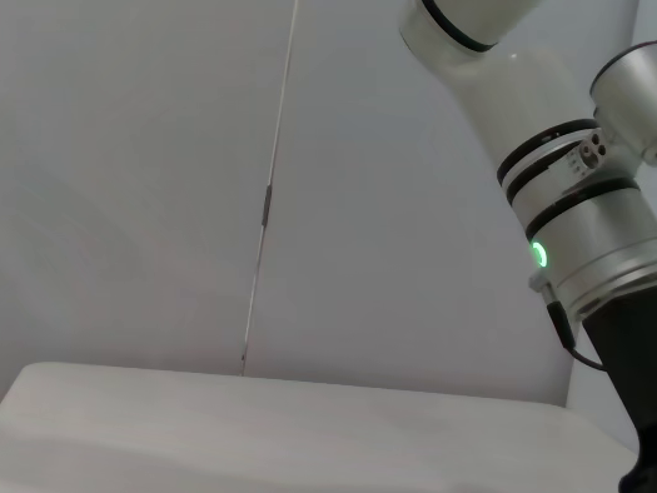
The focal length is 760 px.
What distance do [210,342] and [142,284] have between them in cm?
9.0

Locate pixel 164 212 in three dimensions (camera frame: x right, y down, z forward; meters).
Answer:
(-0.155, -0.033, 0.720)

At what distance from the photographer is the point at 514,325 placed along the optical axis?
828 millimetres

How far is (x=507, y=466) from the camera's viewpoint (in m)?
0.657

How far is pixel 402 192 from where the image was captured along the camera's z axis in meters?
0.768

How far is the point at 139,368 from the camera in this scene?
74.8 cm

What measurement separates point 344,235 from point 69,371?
0.288 metres

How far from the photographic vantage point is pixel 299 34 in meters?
0.709

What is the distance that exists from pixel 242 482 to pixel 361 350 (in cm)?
26.7

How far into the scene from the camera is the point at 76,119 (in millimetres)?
684

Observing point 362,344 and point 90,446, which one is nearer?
point 90,446

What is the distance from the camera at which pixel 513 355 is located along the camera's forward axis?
2.742 ft

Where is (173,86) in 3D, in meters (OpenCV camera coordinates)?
(-0.142, -0.147, 0.698)

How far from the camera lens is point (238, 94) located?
710 millimetres

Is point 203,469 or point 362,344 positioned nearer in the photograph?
point 203,469

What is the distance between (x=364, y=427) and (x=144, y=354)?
0.744 ft
